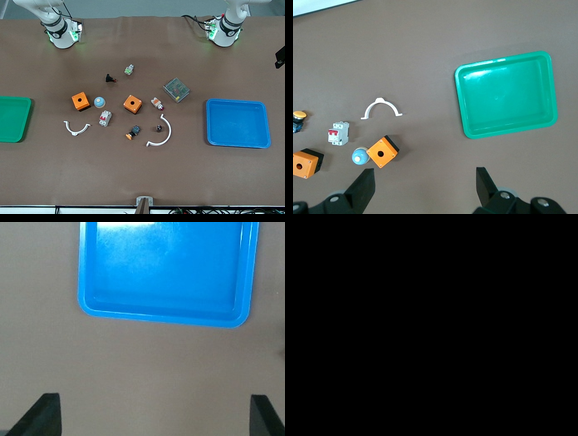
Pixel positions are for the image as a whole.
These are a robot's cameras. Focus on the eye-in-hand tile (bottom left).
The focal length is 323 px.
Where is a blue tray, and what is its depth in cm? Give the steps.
Location: (90, 246)
Edges: (79, 245), (255, 258)
Apparent size = √((255 − 79)² + (258 − 245)²) = 176 px
True size ≈ 33.5 cm
Distance = focal length × true size / apparent size = 323 × 33.5 / 176 = 61.5 cm
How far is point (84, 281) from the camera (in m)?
0.627
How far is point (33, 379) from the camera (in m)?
0.688
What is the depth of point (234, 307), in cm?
63.8
